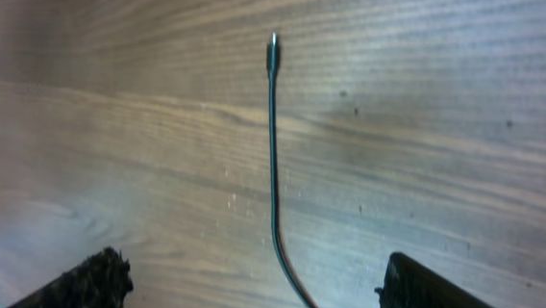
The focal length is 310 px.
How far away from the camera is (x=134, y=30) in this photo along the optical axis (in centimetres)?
29.6

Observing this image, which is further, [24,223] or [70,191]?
[24,223]

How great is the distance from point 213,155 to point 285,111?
0.083m

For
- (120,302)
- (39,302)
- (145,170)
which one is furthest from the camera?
(145,170)

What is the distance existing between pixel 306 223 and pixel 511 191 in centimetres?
14.4

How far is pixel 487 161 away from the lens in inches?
8.15

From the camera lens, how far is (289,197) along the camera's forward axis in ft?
0.880

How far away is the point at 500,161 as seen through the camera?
20.4cm

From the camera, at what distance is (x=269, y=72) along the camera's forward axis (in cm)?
24.8

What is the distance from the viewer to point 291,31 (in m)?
0.238

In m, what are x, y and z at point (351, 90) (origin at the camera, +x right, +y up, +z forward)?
(0.057, 0.046, 0.230)

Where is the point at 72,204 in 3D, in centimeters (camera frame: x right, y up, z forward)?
(-26.3, -6.6, 39.6)

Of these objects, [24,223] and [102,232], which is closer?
[102,232]

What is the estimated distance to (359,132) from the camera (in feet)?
0.769

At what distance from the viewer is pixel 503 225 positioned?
0.211 metres

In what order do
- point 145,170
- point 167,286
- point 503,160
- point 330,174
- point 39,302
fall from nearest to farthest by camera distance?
point 39,302
point 503,160
point 330,174
point 145,170
point 167,286

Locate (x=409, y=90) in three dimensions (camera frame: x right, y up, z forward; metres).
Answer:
(0.093, 0.043, 0.216)

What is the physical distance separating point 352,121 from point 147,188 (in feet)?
0.743

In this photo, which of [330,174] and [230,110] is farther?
[230,110]

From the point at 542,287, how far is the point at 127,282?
0.832 feet

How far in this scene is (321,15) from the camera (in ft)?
0.745

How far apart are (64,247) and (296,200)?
36.6cm

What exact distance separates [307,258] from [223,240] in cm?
8.5
